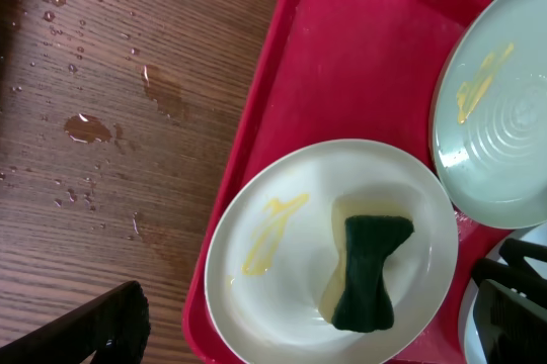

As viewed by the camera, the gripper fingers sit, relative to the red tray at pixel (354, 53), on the left.
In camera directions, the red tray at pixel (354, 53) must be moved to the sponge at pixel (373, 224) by 1.2 cm right, 11.4 cm down and 0.2 cm forward.
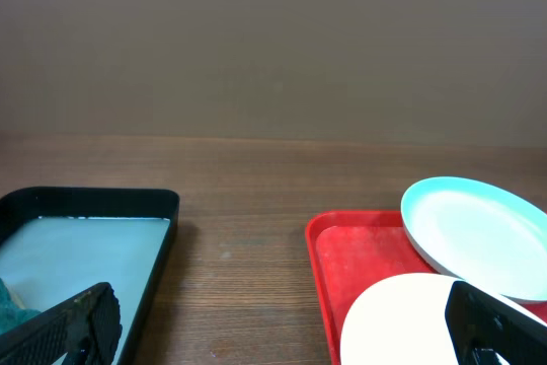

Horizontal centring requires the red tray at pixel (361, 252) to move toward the left.
